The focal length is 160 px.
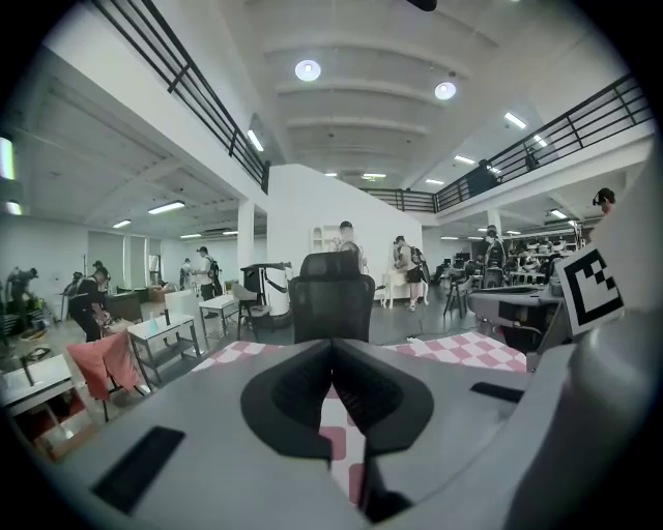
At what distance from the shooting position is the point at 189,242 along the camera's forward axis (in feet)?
16.971

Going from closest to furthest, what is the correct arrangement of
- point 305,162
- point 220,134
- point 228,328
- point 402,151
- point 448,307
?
point 220,134, point 228,328, point 448,307, point 402,151, point 305,162

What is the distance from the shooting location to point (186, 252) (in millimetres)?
5123

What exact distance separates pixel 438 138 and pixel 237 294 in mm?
8851

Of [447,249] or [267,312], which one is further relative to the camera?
[447,249]

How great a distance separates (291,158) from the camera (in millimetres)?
6280

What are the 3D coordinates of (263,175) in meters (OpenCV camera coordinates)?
(-1.847, -2.435, 3.905)

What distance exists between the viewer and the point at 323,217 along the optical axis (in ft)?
12.602

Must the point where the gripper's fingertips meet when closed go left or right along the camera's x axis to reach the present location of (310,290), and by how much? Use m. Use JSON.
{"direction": "left", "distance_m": 0.126}

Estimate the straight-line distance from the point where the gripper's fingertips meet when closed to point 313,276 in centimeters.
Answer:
85.0

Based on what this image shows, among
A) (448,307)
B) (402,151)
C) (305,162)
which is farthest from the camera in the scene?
(305,162)

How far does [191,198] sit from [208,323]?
114.36 inches

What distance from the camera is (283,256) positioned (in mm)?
3819

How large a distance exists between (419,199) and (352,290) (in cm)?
662.3

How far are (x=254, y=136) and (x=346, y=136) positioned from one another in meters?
3.744

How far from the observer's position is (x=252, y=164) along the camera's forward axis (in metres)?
3.447

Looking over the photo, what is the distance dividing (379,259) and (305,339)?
344.0cm

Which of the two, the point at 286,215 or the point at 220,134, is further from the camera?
the point at 286,215

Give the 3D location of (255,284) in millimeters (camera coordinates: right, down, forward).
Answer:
(-1232, 371, 2459)

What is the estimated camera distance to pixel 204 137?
4.591 ft

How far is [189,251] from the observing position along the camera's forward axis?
5.156 m

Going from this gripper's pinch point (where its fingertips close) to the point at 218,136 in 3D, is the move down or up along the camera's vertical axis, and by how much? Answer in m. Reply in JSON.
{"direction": "up", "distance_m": 2.167}

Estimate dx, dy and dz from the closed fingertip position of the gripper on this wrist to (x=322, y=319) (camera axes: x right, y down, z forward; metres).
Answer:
(-0.049, 0.293, 0.801)

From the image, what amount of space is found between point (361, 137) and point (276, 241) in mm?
5889

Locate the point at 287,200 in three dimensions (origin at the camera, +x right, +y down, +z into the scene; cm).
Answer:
(-108.6, -159.9, 384.3)

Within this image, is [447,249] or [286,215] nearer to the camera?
[286,215]

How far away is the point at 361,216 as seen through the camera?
391.0 centimetres
